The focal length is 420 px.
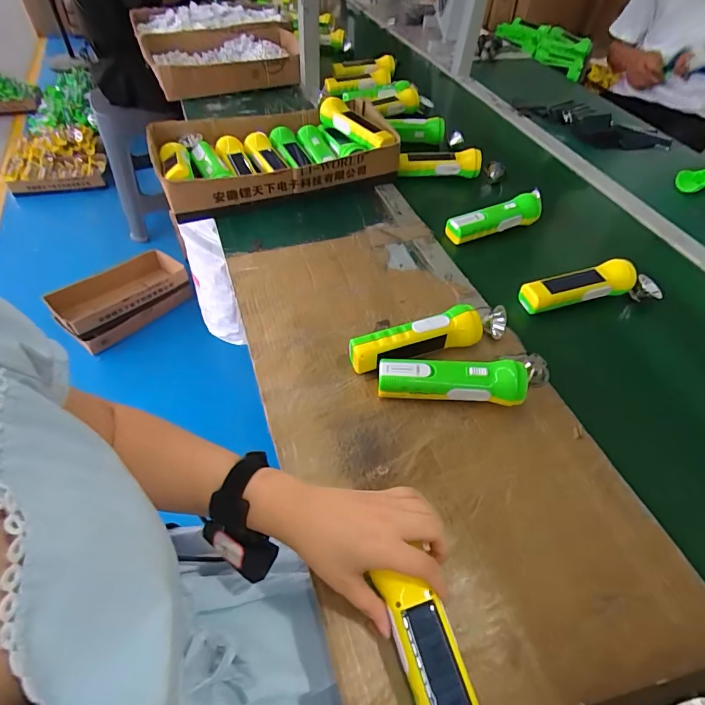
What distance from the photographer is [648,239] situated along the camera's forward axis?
0.735 meters

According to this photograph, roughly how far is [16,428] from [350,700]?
30.7cm

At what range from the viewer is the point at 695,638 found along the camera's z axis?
0.351m

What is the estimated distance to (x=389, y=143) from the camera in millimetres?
732

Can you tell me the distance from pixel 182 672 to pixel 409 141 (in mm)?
937

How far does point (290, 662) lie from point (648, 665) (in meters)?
0.299

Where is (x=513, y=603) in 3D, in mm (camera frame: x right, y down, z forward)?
(143, 224, 372)

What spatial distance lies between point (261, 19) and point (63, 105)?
5.450 ft

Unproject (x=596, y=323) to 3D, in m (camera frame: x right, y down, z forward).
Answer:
(0.389, -0.045, 0.666)

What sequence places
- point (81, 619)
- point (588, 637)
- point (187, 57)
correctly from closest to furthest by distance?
point (81, 619) < point (588, 637) < point (187, 57)

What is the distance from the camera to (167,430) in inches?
15.55

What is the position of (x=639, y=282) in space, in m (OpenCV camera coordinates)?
(0.423, -0.103, 0.617)

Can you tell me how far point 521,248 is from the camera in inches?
31.56

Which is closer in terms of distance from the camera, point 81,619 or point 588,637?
point 81,619

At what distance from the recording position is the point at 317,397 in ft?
1.607

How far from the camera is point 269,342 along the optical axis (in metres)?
0.539

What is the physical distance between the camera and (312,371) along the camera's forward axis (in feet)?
1.691

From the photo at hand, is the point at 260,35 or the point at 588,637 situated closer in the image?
the point at 588,637

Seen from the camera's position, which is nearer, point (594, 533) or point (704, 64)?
point (594, 533)

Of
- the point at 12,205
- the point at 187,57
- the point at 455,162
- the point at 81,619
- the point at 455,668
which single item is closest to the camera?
the point at 81,619

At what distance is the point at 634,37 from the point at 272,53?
1.421 meters

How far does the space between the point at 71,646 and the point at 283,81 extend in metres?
1.170

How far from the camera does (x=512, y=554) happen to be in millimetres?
397
